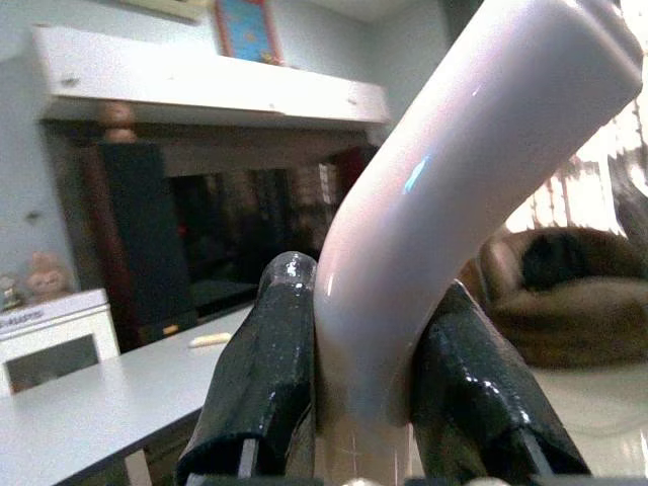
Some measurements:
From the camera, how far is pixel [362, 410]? around 7.0 centimeters
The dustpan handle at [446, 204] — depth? around 6.0 centimeters
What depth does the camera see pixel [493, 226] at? around 6.4 centimeters
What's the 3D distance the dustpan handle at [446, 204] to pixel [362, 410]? around 3.8 centimeters
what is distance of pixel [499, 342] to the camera around 6.4 centimeters
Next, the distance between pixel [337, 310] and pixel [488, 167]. around 3.1 centimeters
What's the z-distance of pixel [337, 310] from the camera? around 6.4 centimeters
